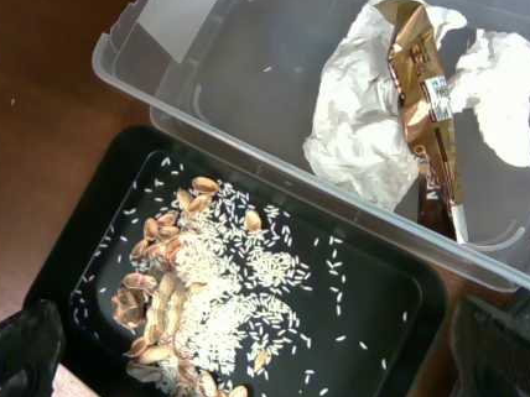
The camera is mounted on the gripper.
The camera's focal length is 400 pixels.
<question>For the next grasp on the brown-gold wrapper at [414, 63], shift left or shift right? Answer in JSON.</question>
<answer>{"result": "right"}</answer>
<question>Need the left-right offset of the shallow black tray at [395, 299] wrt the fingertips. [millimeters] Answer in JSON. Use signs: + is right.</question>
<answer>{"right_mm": 95}</answer>
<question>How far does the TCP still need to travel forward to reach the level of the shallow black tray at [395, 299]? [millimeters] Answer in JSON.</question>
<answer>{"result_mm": 143}</answer>
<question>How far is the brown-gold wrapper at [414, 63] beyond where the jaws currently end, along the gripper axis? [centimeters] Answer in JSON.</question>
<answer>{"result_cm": 20.7}</answer>
